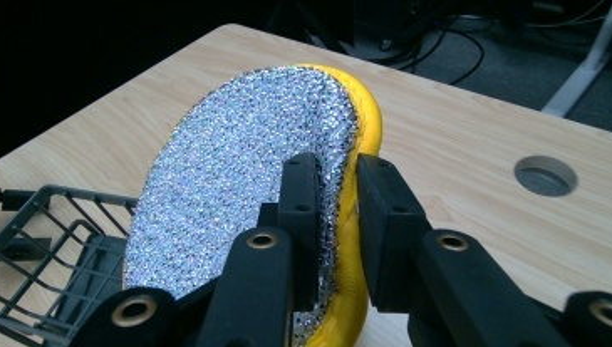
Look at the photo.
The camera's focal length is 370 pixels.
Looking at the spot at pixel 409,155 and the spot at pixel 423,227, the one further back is the spot at pixel 409,155.
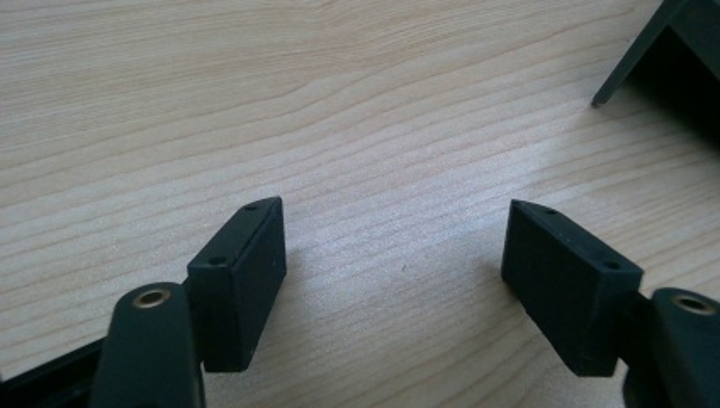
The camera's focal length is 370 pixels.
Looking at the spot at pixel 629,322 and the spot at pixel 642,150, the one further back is the spot at pixel 642,150.
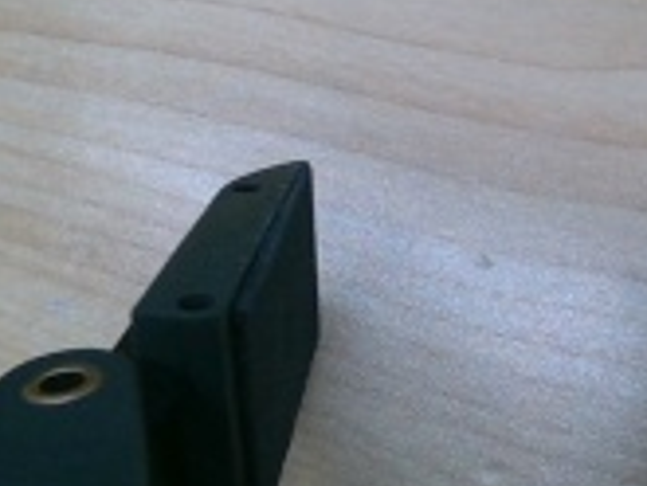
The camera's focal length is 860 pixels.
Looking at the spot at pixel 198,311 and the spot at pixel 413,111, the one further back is the spot at pixel 413,111.
